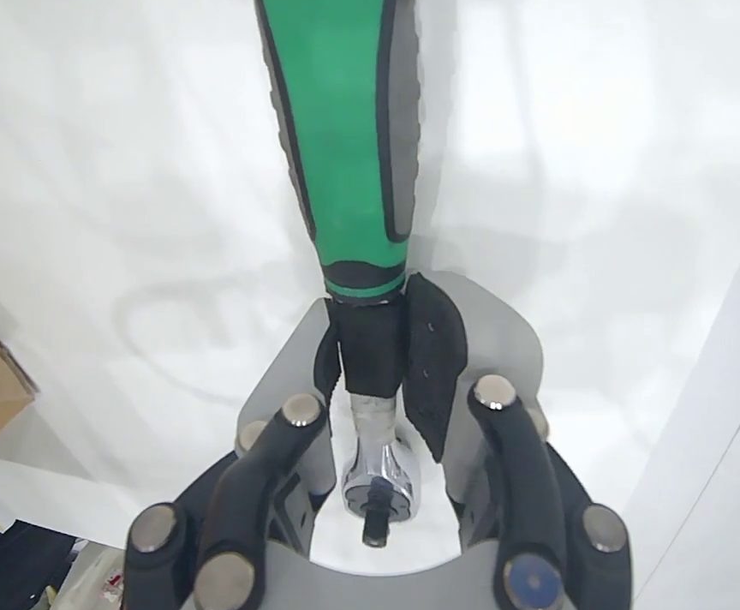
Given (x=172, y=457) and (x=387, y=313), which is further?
(x=172, y=457)

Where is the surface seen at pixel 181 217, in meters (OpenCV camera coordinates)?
(-0.058, -0.026, 0.128)

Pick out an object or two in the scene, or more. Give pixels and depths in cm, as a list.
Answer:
- ratchet wrench [335,89]: 6.3 cm

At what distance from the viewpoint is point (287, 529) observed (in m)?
0.08

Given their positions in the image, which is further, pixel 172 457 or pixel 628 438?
pixel 172 457

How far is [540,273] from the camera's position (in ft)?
0.36

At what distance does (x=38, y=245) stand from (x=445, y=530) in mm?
219

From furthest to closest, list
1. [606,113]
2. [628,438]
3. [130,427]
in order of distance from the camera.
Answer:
[130,427] → [628,438] → [606,113]

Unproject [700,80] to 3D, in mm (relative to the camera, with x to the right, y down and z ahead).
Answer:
(67, -45, 73)

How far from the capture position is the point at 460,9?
0.08 meters

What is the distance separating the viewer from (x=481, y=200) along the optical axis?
3.99 inches

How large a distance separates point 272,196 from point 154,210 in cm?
4.1

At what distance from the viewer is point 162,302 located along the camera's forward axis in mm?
155

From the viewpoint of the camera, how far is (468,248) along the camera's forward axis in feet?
0.36

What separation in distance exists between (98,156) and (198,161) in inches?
1.29

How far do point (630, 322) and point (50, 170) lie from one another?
17.9 centimetres

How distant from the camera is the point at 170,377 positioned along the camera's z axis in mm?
183

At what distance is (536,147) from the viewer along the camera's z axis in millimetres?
90
